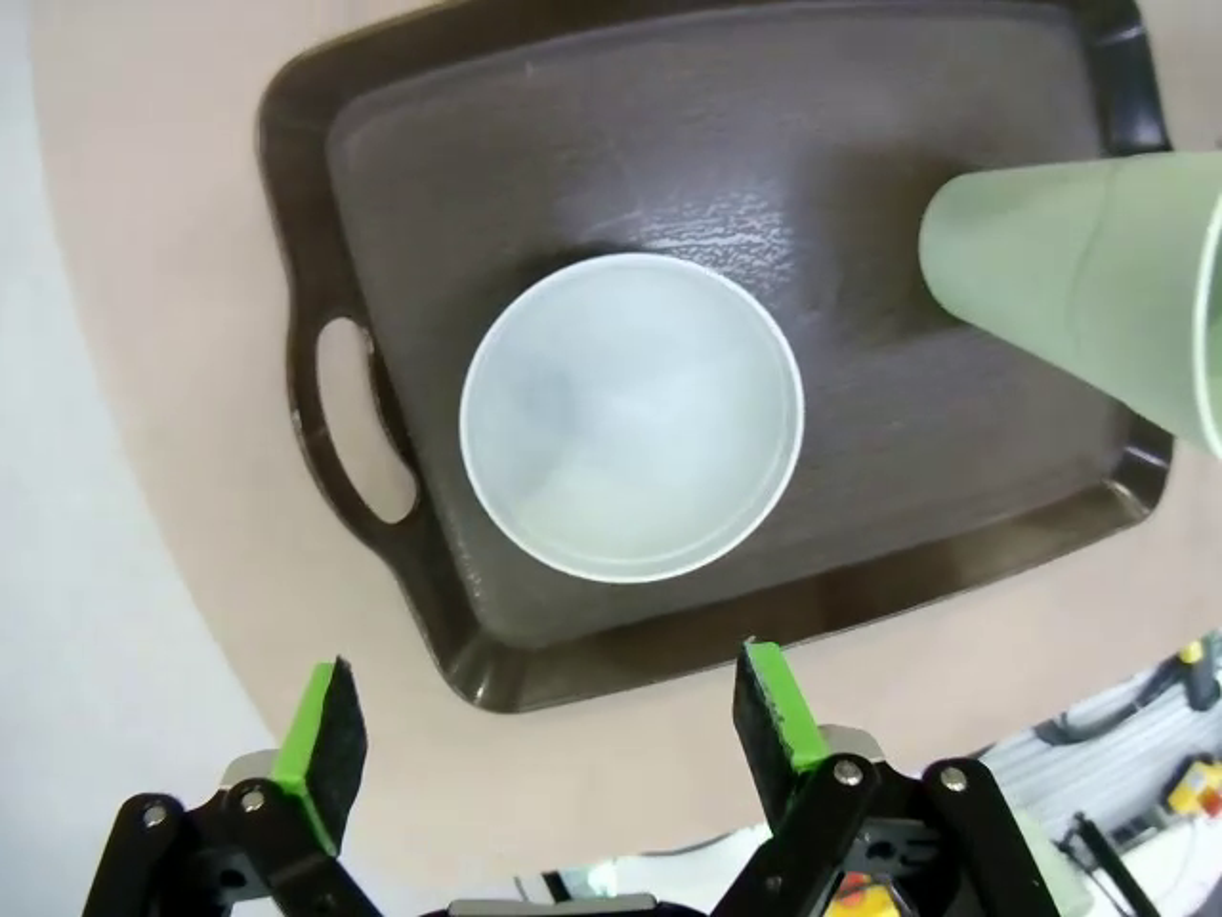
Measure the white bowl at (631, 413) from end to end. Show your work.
Actual span ~ 11.5 cm
Endpoints: (459, 419), (802, 419)
Apparent span = 802 - 459 = 343 px
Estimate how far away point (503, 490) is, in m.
0.243
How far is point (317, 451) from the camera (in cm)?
24.4
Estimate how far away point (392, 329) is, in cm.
26.1
